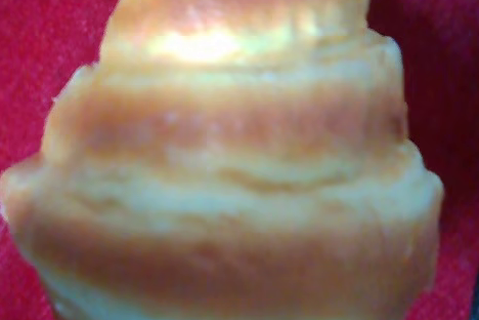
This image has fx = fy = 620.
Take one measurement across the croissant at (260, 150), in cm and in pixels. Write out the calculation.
Actual size ≈ 7.0 cm
Edges: (40, 150), (418, 150)
Size in pixels = 418 − 40 = 378 px
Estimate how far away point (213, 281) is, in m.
0.096
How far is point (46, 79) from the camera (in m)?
0.140
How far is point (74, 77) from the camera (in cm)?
11.9
